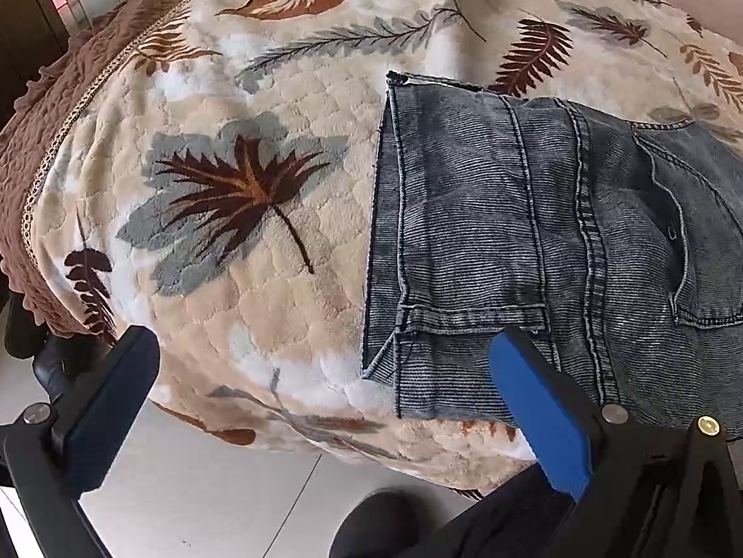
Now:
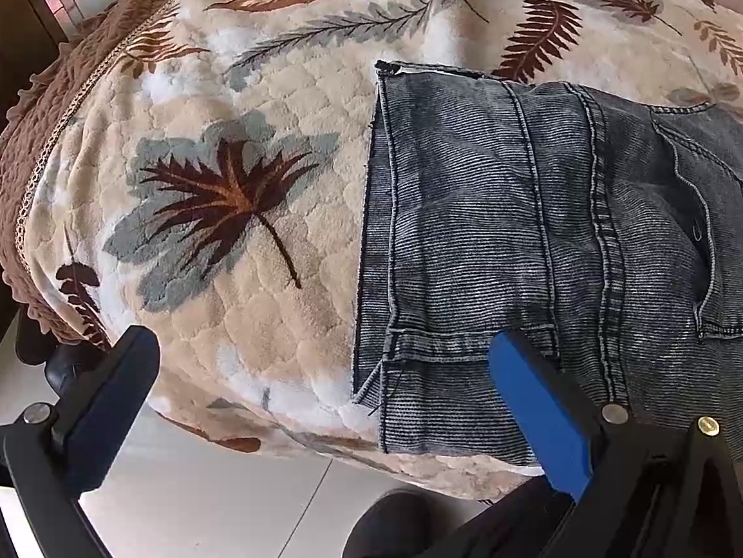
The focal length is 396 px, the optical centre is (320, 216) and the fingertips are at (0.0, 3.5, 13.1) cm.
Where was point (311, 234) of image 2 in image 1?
[323, 226]
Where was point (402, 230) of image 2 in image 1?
[409, 221]
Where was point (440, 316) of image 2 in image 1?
[444, 296]
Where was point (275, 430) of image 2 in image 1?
[272, 421]
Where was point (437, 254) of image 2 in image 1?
[441, 242]
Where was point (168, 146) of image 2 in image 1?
[184, 141]
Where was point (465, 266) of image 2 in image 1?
[466, 252]
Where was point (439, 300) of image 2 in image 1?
[444, 282]
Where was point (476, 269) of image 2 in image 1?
[476, 255]
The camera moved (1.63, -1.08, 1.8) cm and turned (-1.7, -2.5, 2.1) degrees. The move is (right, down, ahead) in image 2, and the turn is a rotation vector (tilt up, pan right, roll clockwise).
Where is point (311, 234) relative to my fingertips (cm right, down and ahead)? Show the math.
Same point in image 1: (323, 226)
Lens distortion: small
Without the rotation = (323, 226) rotated by (1.7, 2.5, -2.1) degrees = (340, 214)
Shift in x = 340 - 311 = 29 px
Pixels from centre = 340 - 320 = 20 px
Depth = (focal length * move right - pixels from centre * move ahead) / shift = (396 * 1.63 - 20 * 1.8) / 29 = (645.48 - 36) / 29 = 609.48 / 29 = 21.0 cm
Right of the camera = (x - centre x) * depth / focal length = (311 - 320) * 21.0 / 396 = -0.5 cm
Down from the camera = (y - centre y) * depth / focal length = (234 - 216) * 21.0 / 396 = 1.0 cm
Offset = (right, down, depth) - fingertips = (-0.5, 1.0, 21.0) - (0.0, 3.5, 13.1) = (-0.5, -2.5, 7.9) cm
Would the fingertips close on that exact spot? no
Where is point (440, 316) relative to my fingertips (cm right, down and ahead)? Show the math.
Same point in image 1: (444, 296)
Lens distortion: small
Without the rotation = (444, 296) rotated by (1.7, 2.5, -2.1) degrees = (465, 280)
Shift in y = 280 - 316 = -36 px
Pixels from centre = 280 - 216 = 64 px
Depth = (focal length * move down - pixels from centre * move ahead) / shift = (396 * (-1.08) - 64 * 1.8) / (-36) = (-427.68 - 115.2) / (-36) = -542.88 / (-36) = 15.1 cm
Right of the camera ≈ 4.9 cm
Down from the camera ≈ 4.0 cm
Offset = (right, down, depth) - fingertips = (4.9, 4.0, 15.1) - (0.0, 3.5, 13.1) = (4.9, 0.5, 2.0) cm
Would the fingertips close on that exact spot? no
